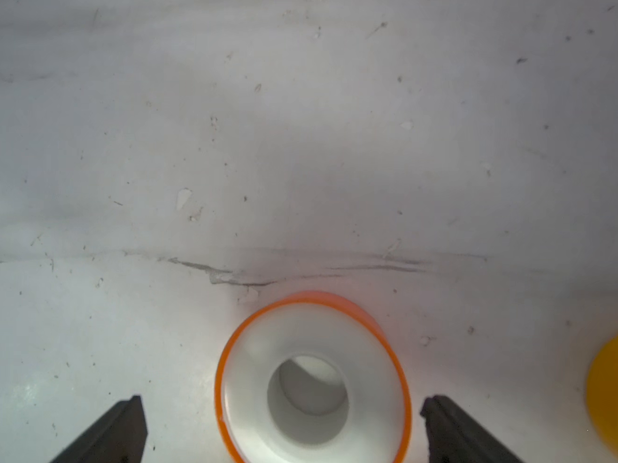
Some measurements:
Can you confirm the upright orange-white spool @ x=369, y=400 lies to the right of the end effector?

yes

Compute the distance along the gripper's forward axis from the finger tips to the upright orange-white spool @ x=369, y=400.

1.6 cm

